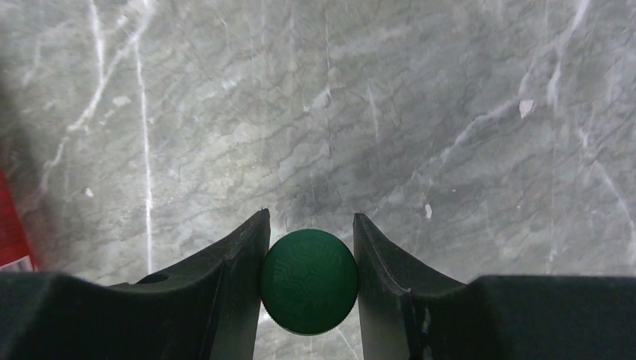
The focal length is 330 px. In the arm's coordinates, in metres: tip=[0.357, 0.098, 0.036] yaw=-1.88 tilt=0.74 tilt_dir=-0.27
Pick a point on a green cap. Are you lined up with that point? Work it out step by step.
Green cap: at (310, 269)
Where the gripper would land if lowered straight down: (311, 219)
Gap right in the picture ≈ 0.002 m
Gap up in the picture ≈ -0.010 m
Picture right, in the arm's axes = (cos(yaw), sin(yaw)) = (cos(-1.88), sin(-1.88)) = (-0.304, -0.953)
Picture up, in the arm's axes = (-sin(yaw), cos(yaw)) = (0.953, -0.304)
Move = gap right × picture right + gap up × picture up = 0.002 × (-0.304, -0.953) + (-0.010) × (0.953, -0.304) = (-0.010, 0.001) m
Target = tip + move = (0.357, 0.098) + (-0.010, 0.001) = (0.347, 0.099) m
Distance to move = √((-0.010)² + 0.001²) = 0.010 m
Lined up (within 0.02 m)? 0.010 < 0.02, so yes
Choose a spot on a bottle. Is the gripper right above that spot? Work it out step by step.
Bottle: at (16, 255)
Where the gripper would land if lowered straight down: (311, 219)
Gap right in the picture ≈ -0.151 m
Gap up in the picture ≈ -0.022 m
Picture right, in the arm's axes = (cos(yaw), sin(yaw)) = (cos(-1.88), sin(-1.88)) = (-0.304, -0.953)
Picture up, in the arm's axes = (-sin(yaw), cos(yaw)) = (0.953, -0.304)
Move = gap right × picture right + gap up × picture up = -0.151 × (-0.304, -0.953) + (-0.022) × (0.953, -0.304) = (0.025, 0.151) m
Target = tip + move = (0.357, 0.098) + (0.025, 0.151) = (0.382, 0.249) m
Distance to move = √(0.025² + 0.151²) = 0.153 m
Lined up (within 0.02 m)? 0.153 ≥ 0.02, so no
